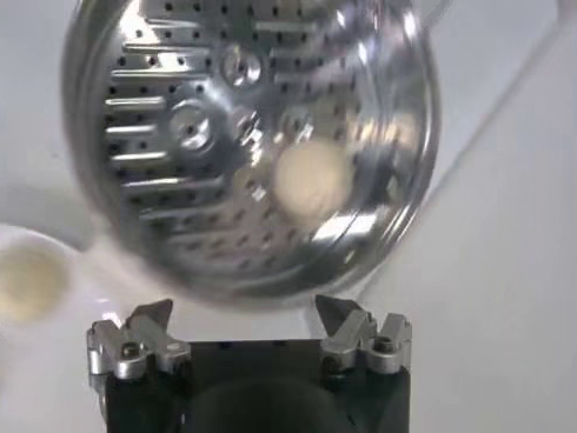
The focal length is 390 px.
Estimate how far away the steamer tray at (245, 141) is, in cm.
31.6
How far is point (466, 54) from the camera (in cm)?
59.1
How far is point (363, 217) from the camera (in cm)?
35.2
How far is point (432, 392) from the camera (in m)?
0.585
